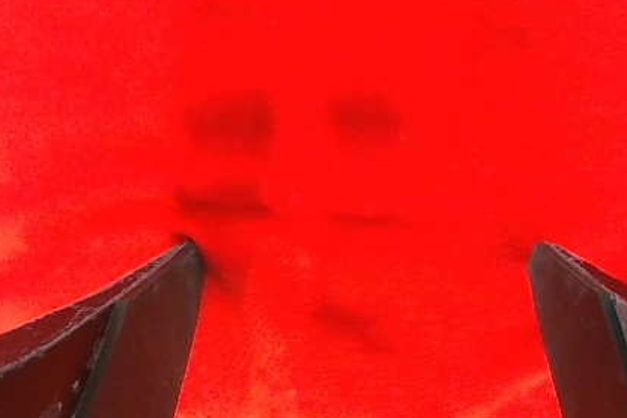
Question: Which side of the fingers is the red cloth seen at (373, 51) on, and how far over? I need it in mm.
Answer: 2 right

Question: Can you tell how far the red cloth seen at (373, 51) is from the camera? I need it in mm. Just the number.
Answer: 140

